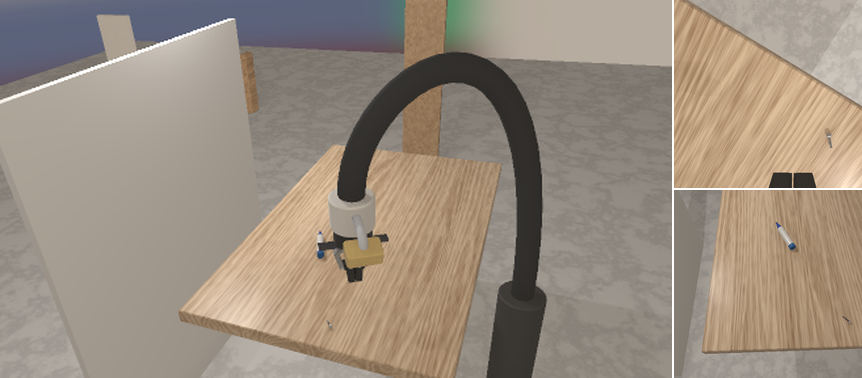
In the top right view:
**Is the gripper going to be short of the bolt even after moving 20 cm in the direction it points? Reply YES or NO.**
NO.

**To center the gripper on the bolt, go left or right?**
right

